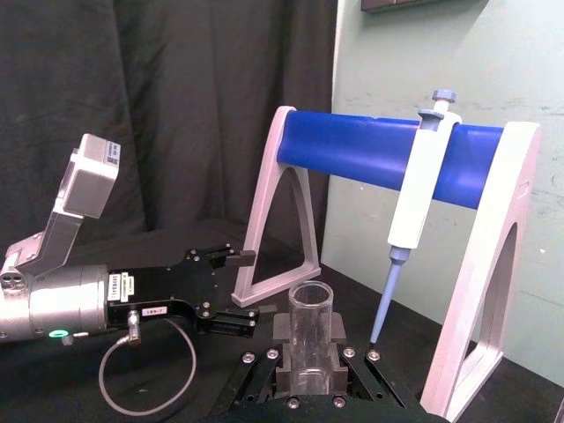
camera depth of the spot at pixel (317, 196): 101 centimeters
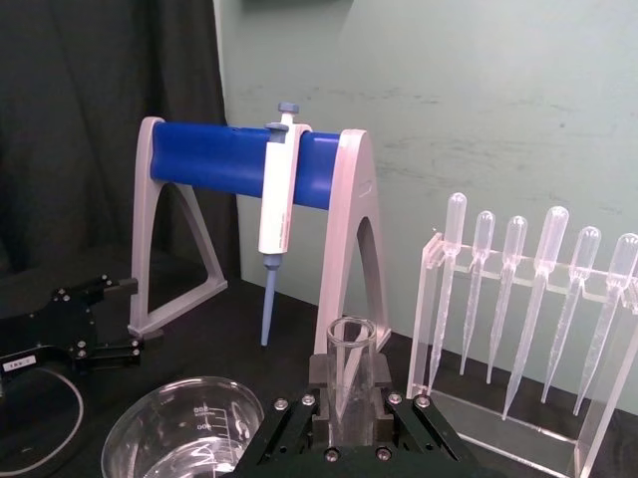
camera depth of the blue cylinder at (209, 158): 43 centimeters
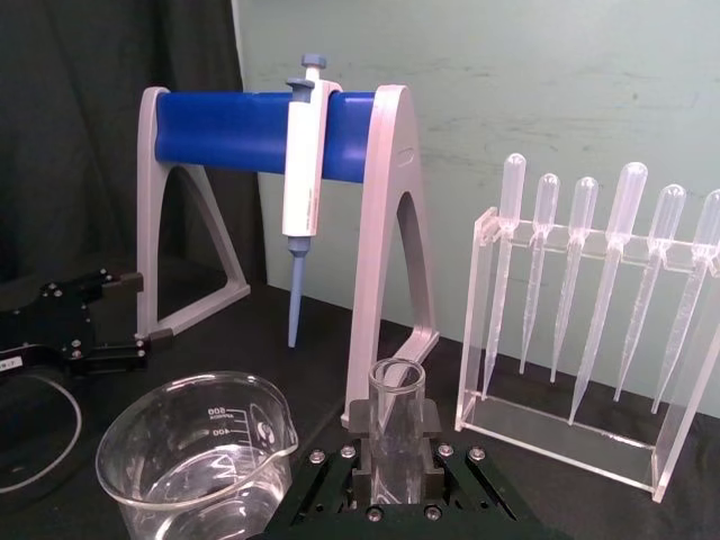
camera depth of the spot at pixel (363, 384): 37 centimeters
